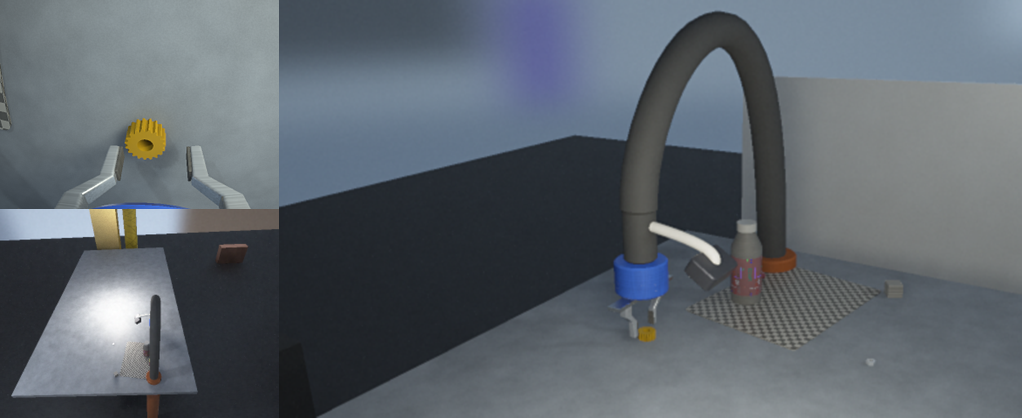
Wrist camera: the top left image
So how far away from us is the spot at pixel <65, 174> in this picture? In inches, please. Answer: 7.7
Please tell me the depth of the gear near <147, 133> as seen from the camera. In inches, please. Answer: 5.7
I'd like the distance from the camera to the spot at pixel <278, 203>. In inches, please. Answer: 7.9
Of the two, the spot at pixel <128, 25> and the spot at pixel <206, 114>, which is closest to the camera? Answer: spot at pixel <128, 25>
The spot at pixel <20, 121> — depth? In inches, please. Answer: 6.6
